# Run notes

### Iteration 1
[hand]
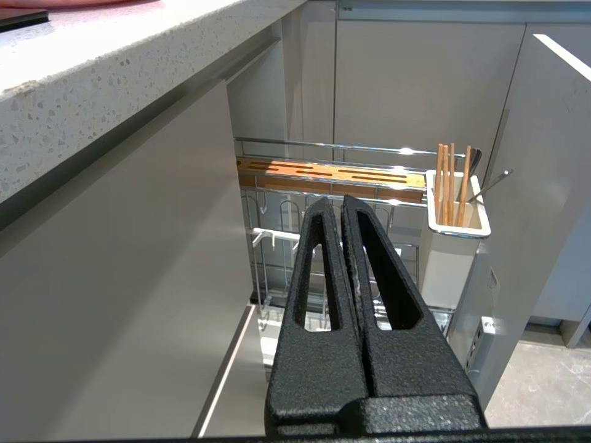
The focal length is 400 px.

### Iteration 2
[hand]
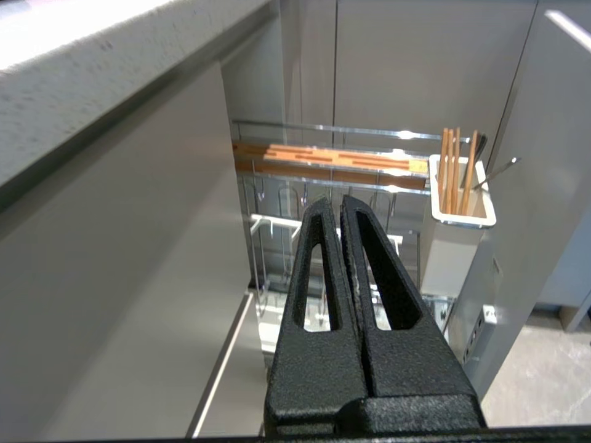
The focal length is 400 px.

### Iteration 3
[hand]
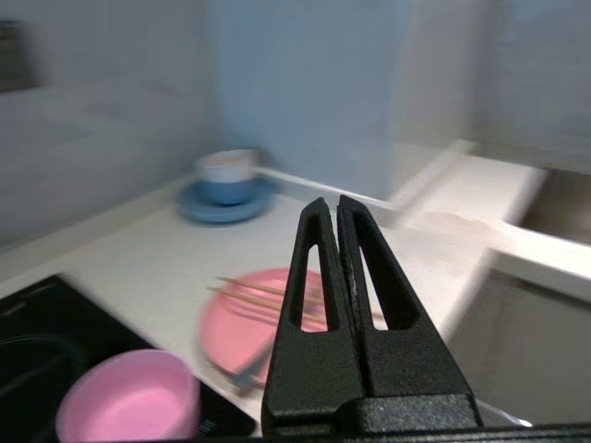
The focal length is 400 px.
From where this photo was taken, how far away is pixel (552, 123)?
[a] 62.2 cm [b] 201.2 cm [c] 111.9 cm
c
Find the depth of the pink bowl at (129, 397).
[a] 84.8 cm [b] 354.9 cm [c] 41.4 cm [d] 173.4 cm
c
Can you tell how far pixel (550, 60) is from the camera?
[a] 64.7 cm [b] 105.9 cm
b
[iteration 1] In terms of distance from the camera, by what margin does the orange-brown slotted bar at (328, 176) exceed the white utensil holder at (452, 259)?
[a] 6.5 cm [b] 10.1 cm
b
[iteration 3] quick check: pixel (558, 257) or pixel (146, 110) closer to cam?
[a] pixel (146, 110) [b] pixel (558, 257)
b
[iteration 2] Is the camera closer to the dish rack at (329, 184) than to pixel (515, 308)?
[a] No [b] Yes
a
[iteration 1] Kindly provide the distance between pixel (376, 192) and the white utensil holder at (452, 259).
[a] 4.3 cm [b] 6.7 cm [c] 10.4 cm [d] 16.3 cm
d
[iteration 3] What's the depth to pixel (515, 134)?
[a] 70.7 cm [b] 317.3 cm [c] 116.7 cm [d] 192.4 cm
c
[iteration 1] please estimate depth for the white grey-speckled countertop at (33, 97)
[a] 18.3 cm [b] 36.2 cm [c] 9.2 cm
a
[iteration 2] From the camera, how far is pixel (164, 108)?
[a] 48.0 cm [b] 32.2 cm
b
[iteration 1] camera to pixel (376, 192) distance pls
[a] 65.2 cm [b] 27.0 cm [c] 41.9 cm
a
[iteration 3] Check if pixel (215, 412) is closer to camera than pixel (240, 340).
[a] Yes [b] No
a
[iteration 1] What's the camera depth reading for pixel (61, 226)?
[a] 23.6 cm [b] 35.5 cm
a
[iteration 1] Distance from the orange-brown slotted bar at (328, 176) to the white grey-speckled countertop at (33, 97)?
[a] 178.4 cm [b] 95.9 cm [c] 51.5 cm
c
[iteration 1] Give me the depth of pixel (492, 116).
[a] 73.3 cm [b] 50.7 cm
a
